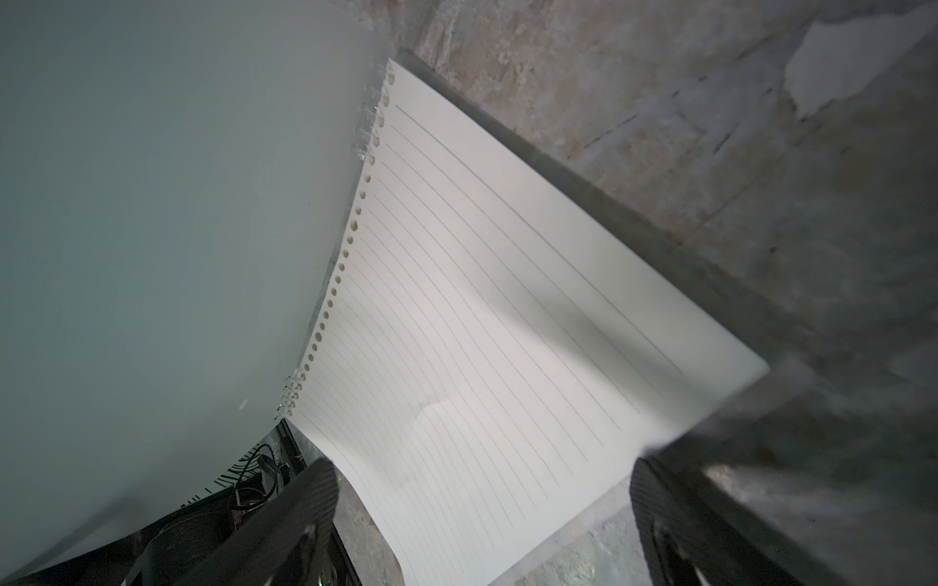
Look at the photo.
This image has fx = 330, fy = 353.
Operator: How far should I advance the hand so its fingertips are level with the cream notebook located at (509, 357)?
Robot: About 3.8 centimetres.
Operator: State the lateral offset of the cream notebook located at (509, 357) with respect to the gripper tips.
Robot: 1.3 centimetres to the right, roughly.
